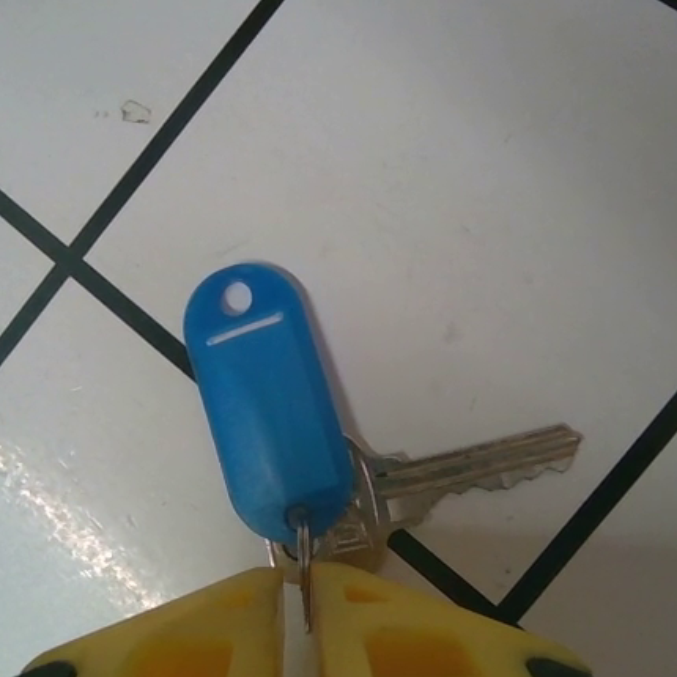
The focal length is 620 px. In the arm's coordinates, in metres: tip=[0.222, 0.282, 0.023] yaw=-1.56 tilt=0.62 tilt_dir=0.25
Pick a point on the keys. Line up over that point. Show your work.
Keys: at (268, 402)
Spot straight below the gripper: (309, 580)
Error right in the image ≈ -0.005 m
Error up in the image ≈ 0.030 m
Image right, in the arm's axes = (cos(yaw), sin(yaw)) = (cos(-1.56), sin(-1.56)) = (0.011, -1.000)
Image up, in the arm's axes = (-sin(yaw), cos(yaw)) = (1.000, 0.011)
Move = error right × image right + error up × image up = -0.005 × (0.011, -1.000) + 0.030 × (1.000, 0.011) = (0.030, 0.005) m
Goal = tip + move = (0.222, 0.282) + (0.030, 0.005) = (0.252, 0.287) m
Length of the move = √(0.030² + 0.005²) = 0.030 m
Already lined up (within 0.02 m)? 0.030 ≥ 0.02, so no
